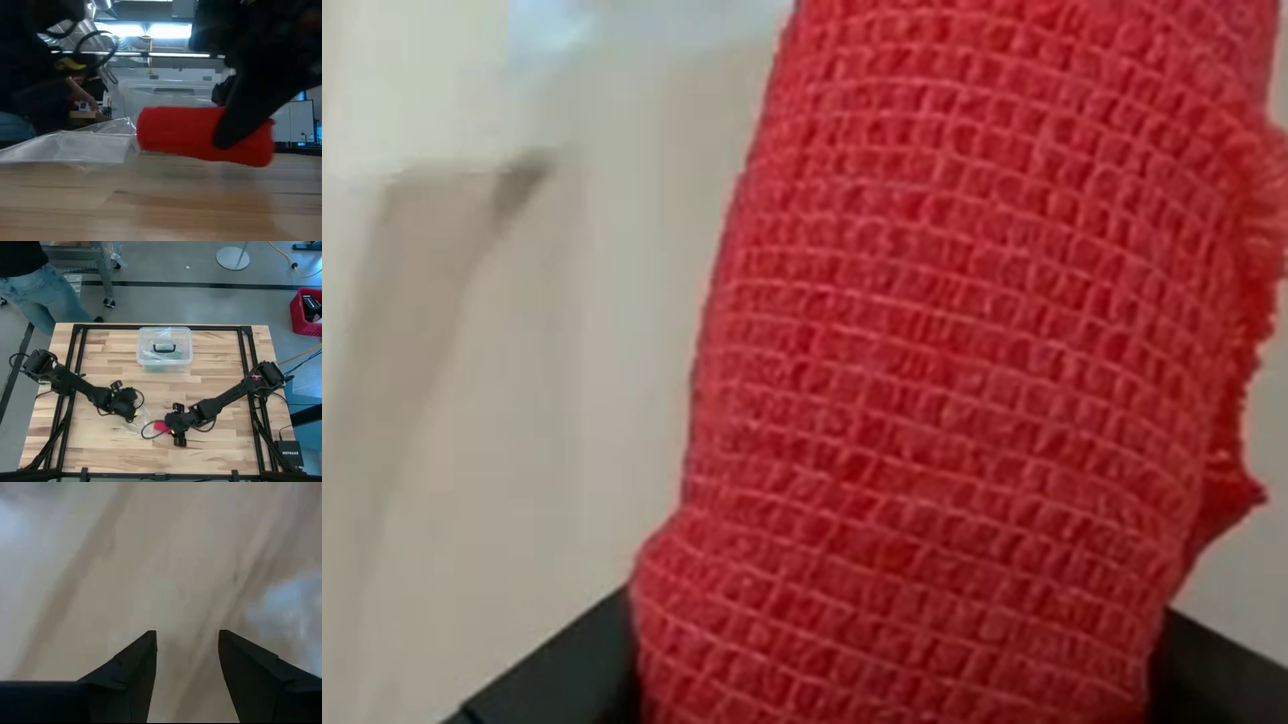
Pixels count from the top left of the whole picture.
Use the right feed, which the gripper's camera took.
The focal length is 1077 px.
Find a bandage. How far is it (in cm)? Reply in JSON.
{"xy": [991, 353], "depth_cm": 7.3}
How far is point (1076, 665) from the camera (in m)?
0.075
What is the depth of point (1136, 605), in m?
0.077
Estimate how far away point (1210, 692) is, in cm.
7.6
